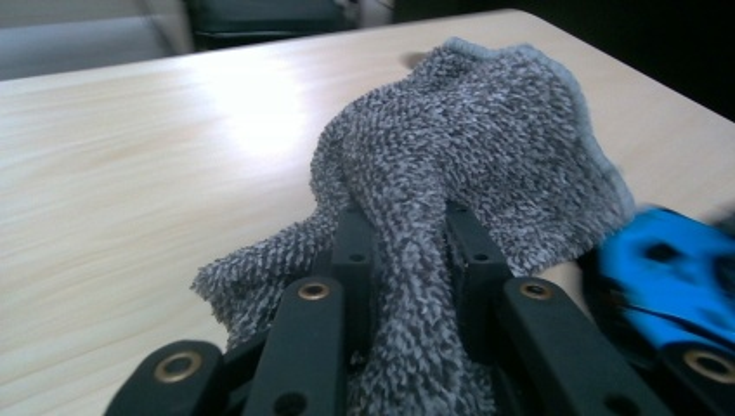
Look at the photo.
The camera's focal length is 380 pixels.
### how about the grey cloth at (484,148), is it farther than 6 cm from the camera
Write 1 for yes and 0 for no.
1

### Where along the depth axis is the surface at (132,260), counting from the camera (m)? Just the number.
0.19

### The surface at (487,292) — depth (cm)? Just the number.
7

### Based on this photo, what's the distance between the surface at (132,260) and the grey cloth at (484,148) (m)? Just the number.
0.18

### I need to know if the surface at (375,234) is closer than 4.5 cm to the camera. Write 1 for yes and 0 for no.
0

